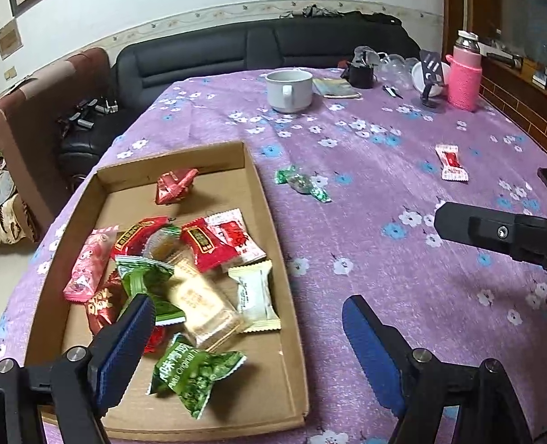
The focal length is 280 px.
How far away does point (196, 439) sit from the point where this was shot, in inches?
About 4.3 in.
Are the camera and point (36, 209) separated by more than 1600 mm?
No.
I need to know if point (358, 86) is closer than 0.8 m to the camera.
Yes.
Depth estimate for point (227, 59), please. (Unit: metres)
About 1.322 m.
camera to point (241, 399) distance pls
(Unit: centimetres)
About 15.6 cm.
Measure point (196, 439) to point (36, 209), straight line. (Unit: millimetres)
About 1496 mm.
